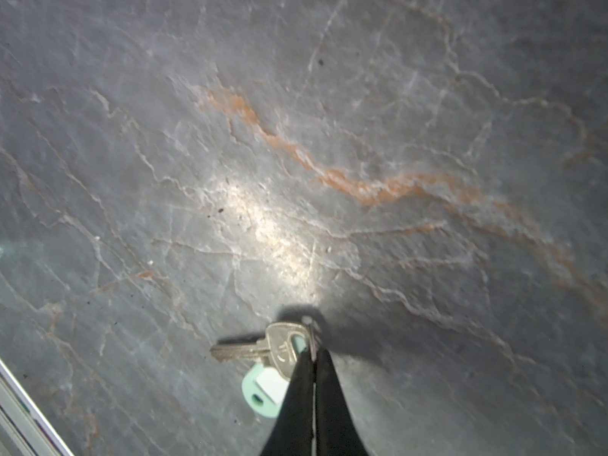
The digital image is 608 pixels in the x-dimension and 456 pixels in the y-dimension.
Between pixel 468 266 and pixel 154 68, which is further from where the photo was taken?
pixel 154 68

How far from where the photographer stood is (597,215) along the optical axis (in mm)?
69

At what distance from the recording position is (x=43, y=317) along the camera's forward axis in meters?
0.16

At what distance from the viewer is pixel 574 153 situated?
0.07m

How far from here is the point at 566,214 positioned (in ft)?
0.23

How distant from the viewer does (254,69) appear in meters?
0.09

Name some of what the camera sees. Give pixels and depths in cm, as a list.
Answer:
- silver key (279, 347): 10.7 cm

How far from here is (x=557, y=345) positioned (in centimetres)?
7.9

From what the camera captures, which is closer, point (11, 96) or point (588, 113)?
point (588, 113)

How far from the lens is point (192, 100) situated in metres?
0.10

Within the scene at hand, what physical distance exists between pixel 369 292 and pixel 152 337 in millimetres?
115

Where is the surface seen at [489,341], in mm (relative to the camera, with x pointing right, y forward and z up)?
(63, 85, -35)

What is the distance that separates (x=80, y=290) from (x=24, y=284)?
0.157 ft

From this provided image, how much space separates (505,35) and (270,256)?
0.323 ft

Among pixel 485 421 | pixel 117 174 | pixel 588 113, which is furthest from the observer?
pixel 117 174

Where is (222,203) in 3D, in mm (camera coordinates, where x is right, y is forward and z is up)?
(-33, 106, 9)

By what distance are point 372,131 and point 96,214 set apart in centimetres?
13.6

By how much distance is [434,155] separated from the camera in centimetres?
7.8
